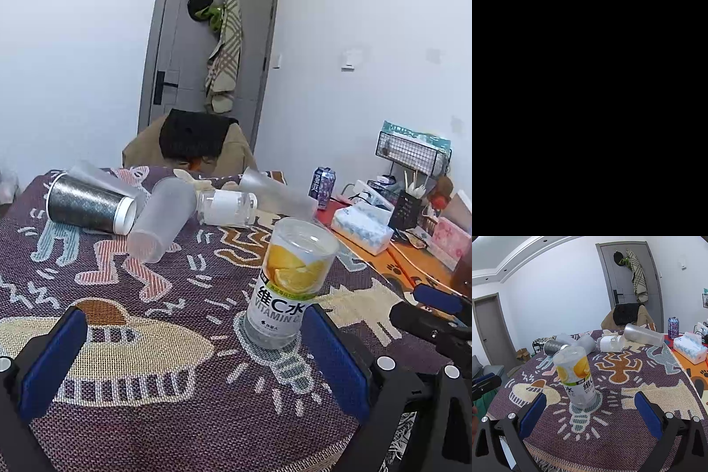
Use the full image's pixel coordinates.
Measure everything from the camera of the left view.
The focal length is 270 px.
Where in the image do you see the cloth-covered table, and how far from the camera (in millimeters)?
(150, 426), 168 millimeters

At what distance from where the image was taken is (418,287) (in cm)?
23.0

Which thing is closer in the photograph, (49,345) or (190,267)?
(49,345)

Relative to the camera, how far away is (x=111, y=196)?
378 millimetres

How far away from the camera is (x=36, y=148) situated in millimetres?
1380

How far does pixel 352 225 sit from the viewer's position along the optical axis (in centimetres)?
58.7

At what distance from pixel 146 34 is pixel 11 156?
4.063ft

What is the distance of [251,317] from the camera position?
271mm

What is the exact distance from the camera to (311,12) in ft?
4.047

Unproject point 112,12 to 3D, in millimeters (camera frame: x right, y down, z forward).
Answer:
(-713, -1443, 1153)

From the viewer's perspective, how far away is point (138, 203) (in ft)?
1.389

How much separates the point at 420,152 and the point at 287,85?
1.172 meters

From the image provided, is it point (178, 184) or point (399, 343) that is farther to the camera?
point (178, 184)

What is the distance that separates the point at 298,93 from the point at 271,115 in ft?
1.055

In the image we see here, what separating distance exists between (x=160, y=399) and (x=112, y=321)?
10.3 cm

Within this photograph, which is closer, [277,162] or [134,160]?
[134,160]

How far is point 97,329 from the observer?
0.796 ft

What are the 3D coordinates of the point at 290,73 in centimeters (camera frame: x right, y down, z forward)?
(40.0, -106.4, 154.4)

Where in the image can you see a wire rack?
[414, 150]

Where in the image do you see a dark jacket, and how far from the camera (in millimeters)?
(194,133), 1087 millimeters
